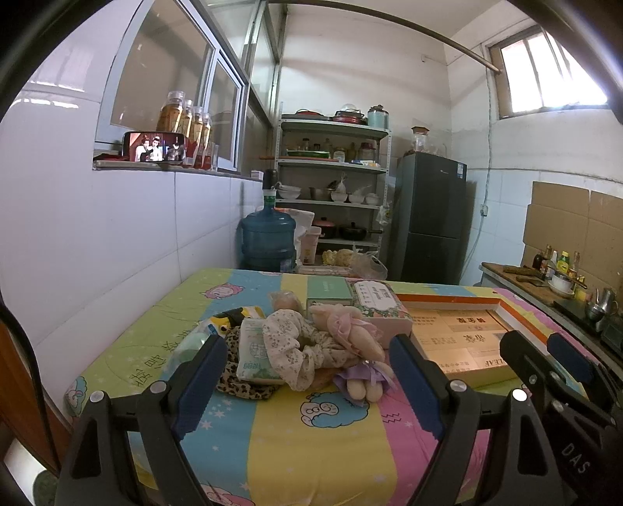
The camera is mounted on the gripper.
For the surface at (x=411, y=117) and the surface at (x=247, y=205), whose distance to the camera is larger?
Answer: The surface at (x=411, y=117).
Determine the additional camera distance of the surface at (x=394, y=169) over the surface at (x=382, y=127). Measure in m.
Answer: Approximately 0.40 metres.
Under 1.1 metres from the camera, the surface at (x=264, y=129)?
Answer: No.
